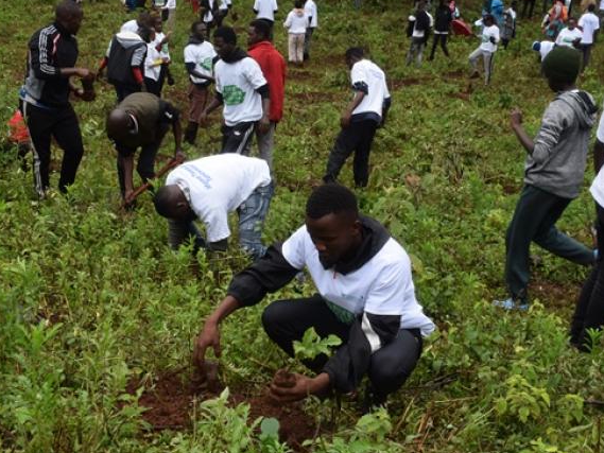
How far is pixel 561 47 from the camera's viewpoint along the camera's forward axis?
16.5 feet

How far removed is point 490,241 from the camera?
6.50 meters

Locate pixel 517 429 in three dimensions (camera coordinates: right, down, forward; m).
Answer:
(0.93, 0.87, 3.45)

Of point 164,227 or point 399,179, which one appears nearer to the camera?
point 164,227

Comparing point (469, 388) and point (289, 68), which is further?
point (289, 68)

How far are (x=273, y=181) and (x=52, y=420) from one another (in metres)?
3.22

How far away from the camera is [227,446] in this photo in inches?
111

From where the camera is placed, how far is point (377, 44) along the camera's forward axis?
61.7ft

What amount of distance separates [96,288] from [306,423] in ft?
6.04

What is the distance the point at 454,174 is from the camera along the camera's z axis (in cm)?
844

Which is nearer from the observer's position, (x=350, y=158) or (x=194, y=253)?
(x=194, y=253)

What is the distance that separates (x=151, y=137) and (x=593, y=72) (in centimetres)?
1236

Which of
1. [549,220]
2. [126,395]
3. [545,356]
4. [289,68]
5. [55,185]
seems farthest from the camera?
[289,68]

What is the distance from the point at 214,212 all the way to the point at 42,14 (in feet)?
59.6

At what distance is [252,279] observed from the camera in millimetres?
3585

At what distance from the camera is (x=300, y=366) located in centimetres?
399

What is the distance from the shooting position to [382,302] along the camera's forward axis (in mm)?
3335

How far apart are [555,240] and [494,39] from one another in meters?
10.2

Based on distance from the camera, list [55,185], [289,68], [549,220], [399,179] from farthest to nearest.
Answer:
[289,68] > [399,179] > [55,185] > [549,220]

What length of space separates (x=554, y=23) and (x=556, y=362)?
16311 millimetres

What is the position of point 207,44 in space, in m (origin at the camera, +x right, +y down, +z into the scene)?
(-1.20, -2.32, 10.30)

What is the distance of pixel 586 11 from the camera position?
55.8 ft

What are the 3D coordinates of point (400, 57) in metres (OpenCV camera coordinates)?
(2.16, -3.69, 17.54)
